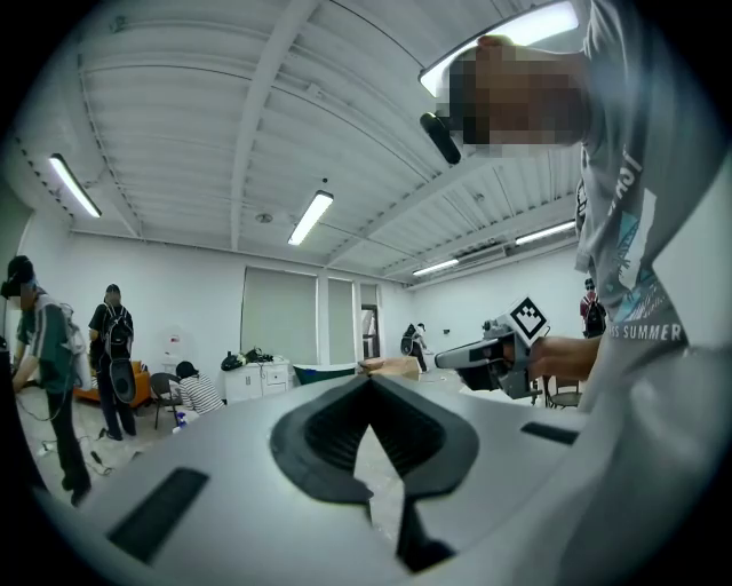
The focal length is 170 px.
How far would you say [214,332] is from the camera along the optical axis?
235.2 cm

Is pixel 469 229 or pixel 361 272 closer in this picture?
pixel 469 229

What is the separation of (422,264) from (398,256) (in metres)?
0.746

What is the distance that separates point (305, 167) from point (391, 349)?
15.107 feet

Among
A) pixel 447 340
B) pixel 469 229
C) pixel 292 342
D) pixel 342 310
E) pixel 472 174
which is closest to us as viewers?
pixel 472 174

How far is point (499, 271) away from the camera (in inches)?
145.31

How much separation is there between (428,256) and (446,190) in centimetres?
205.9

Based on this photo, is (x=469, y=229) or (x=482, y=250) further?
(x=482, y=250)

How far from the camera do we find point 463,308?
437.2 cm

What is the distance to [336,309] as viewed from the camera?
4021mm

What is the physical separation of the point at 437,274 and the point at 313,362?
4001 millimetres

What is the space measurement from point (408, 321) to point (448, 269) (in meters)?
2.037

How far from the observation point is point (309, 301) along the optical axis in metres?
3.678

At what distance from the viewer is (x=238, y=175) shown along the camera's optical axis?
1.234 metres

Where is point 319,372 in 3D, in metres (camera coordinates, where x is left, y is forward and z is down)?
(0.804, 2.700, 1.348)

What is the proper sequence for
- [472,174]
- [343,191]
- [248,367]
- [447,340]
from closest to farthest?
[472,174], [343,191], [248,367], [447,340]

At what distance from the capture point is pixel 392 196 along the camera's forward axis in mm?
2043

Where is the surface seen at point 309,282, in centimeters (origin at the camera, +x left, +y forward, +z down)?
(130.7, 376.7, -23.4)

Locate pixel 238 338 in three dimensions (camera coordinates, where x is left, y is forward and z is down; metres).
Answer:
(2.306, 2.621, 0.818)

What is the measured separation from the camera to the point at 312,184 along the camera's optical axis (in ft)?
5.714

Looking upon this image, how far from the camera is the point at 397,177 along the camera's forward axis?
1.743 meters

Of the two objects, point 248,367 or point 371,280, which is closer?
point 248,367

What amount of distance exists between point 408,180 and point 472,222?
5.166ft
